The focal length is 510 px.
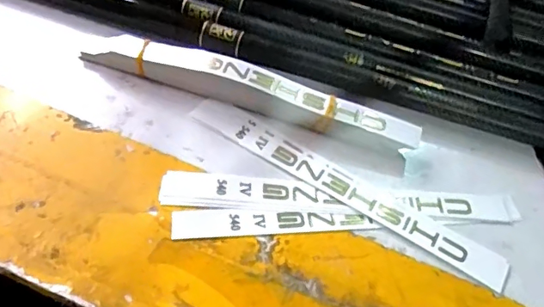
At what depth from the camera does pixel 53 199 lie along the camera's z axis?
1.016ft

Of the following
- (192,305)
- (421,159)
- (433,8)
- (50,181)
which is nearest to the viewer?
(192,305)

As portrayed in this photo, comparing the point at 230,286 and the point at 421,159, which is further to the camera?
the point at 421,159

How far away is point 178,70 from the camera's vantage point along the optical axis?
0.366 m

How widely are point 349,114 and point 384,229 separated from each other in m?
0.084

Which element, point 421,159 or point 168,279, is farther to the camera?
point 421,159

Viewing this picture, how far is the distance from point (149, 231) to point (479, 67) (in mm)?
278

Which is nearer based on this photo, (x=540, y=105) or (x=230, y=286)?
(x=230, y=286)

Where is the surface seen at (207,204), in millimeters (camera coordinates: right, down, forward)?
(-41, 32, 322)

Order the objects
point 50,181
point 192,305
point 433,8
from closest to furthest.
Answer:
point 192,305
point 50,181
point 433,8

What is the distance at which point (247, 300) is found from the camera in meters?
0.287

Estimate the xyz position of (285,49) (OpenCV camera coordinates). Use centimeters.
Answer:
(1.1, -8.1, 39.5)

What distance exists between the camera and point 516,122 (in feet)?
1.259

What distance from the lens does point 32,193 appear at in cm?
31.0

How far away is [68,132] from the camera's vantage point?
34.4 centimetres

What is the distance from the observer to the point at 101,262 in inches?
11.34

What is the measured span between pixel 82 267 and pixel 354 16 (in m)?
0.277

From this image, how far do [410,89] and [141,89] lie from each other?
0.659ft

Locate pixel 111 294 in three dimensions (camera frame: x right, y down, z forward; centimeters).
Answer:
(-8.9, 7.8, 27.8)

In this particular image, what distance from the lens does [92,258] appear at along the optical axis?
0.950 ft

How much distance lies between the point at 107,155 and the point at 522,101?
30.7 cm

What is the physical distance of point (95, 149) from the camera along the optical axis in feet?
1.106
